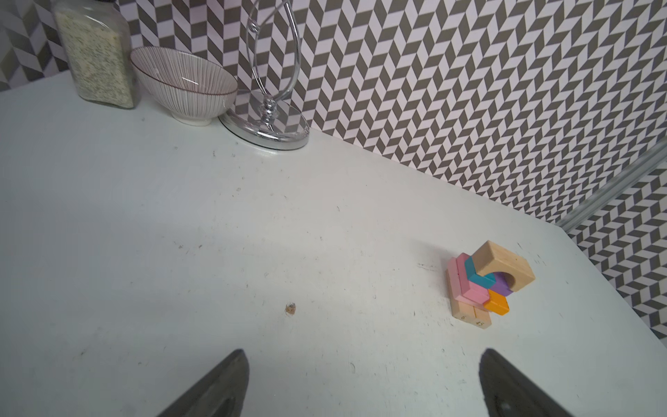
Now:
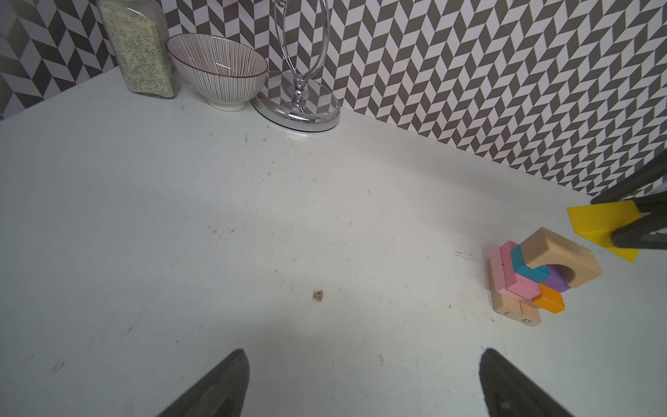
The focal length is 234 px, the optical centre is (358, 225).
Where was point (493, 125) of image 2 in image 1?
[447, 151]
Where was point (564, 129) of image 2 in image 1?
[503, 157]
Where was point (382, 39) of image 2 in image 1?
[349, 70]
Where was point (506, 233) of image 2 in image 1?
[459, 246]
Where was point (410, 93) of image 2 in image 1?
[374, 119]
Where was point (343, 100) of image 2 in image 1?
[312, 121]
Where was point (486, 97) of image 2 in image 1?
[440, 127]
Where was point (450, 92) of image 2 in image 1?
[410, 120]
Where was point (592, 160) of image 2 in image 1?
[526, 184]
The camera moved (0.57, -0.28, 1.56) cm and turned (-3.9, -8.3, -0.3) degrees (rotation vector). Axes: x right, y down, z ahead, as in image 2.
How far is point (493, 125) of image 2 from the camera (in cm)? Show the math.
Same point in image 1: (447, 151)
Lens distortion: small
With the camera's turn undone = (447, 151) rotated by (3.9, 8.3, 0.3) degrees = (492, 128)
Disparity in y = 128 - 125 = 3 px, too small to triangulate
Estimated depth: about 49.5 cm
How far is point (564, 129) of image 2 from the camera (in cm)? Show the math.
Same point in image 1: (503, 157)
Lens distortion: small
With the camera's turn undone = (503, 157) rotated by (3.9, 8.3, 0.3) degrees = (560, 131)
Disparity in x = 560 - 564 = -4 px, too small to triangulate
Estimated depth: about 49.9 cm
